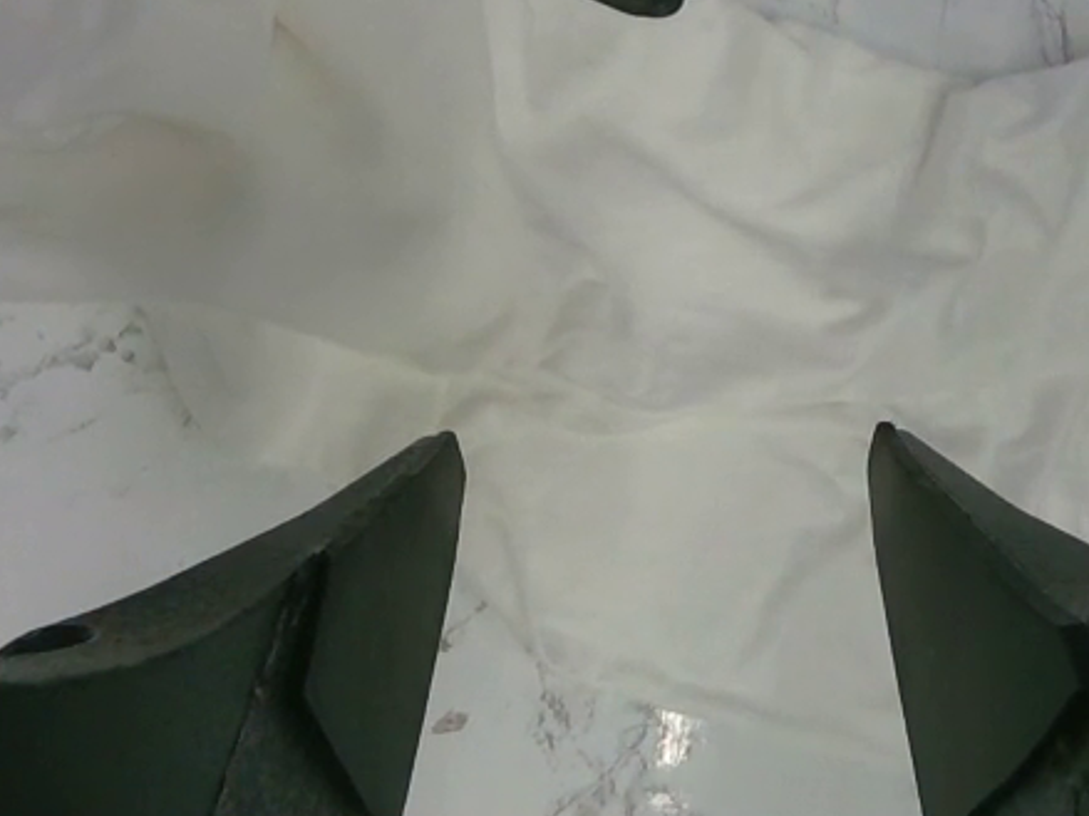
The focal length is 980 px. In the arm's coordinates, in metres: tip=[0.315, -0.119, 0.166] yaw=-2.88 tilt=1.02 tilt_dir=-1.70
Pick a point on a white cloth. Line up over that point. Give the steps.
White cloth: at (219, 60)
Spot straight below the gripper: (381, 415)
Offset right in the picture ≈ -0.052 m
Offset up in the picture ≈ 0.076 m
Picture right, in the arm's axes = (cos(yaw), sin(yaw)) = (cos(-2.88), sin(-2.88)) = (-0.966, -0.259)
Picture up, in the arm's axes = (-sin(yaw), cos(yaw)) = (0.259, -0.966)
Move = offset right × picture right + offset up × picture up = -0.052 × (-0.966, -0.259) + 0.076 × (0.259, -0.966) = (0.070, -0.060) m
Target = tip + move = (0.315, -0.119) + (0.070, -0.060) = (0.385, -0.179) m
Length of the move = √(0.070² + (-0.060)²) = 0.092 m
Lined up before the move (within 0.02 m)? 0.092 ≥ 0.02, so no
